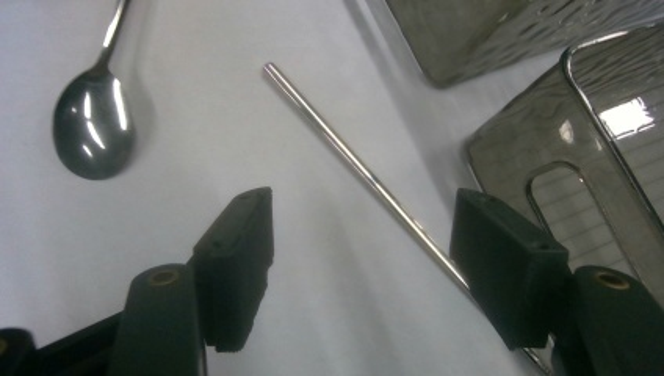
Input: Give the 3D distance separating the spot at pixel 353,279 and the spot at pixel 506,126. (in millimeters) Leave out the unit.
Output: 100
Input: Could you estimate how far the spot at pixel 506,126 is from the camera? (in millimeters) Leave out the unit.
Output: 151
Input: How far off is the spot at pixel 353,279 from whoever took this picture? (in millimeters) Leave out the unit.
Output: 165
Input: please estimate depth for the spot at pixel 393,356
(in millimeters) Leave out the unit.
Output: 159
